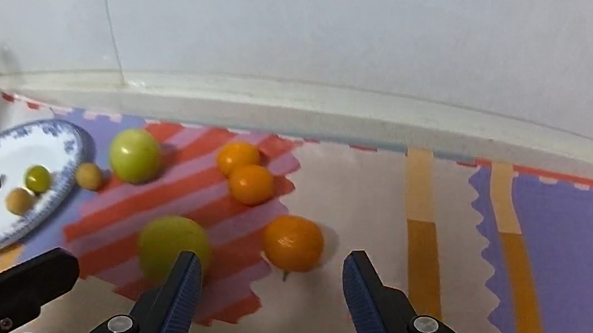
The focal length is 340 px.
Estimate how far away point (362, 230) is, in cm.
25.3
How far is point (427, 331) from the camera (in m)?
0.072
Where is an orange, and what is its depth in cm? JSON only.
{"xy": [293, 239], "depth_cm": 21.1}
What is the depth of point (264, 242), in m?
0.224
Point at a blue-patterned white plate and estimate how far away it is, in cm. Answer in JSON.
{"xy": [52, 144], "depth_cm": 34.2}
